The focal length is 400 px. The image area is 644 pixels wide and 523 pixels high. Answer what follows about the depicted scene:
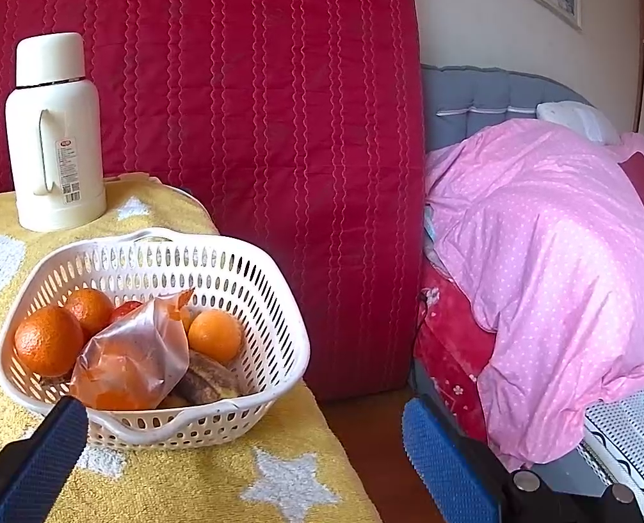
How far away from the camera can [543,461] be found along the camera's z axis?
2.327ft

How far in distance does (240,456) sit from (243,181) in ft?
2.534

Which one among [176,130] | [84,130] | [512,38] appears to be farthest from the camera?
[512,38]

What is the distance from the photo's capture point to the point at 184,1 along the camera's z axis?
75.3 centimetres

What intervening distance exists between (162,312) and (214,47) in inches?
33.22

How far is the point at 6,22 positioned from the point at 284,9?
686 mm

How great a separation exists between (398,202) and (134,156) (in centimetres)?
70.1

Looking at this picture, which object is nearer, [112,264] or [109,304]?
[109,304]

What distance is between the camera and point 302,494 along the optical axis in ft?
0.637

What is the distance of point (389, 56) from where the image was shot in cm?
99.9

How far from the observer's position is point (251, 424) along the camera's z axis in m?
0.191

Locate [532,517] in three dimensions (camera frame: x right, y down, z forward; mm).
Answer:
(45, 48, 58)

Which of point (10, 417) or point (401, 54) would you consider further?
point (401, 54)

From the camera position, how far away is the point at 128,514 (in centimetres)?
15.3

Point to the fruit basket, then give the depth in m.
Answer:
(278, 319), 0.240 m

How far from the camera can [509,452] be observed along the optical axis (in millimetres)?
787

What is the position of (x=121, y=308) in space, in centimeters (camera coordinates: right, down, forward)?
(-12.8, 2.9, 22.9)

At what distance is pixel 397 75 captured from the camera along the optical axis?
1.020 metres
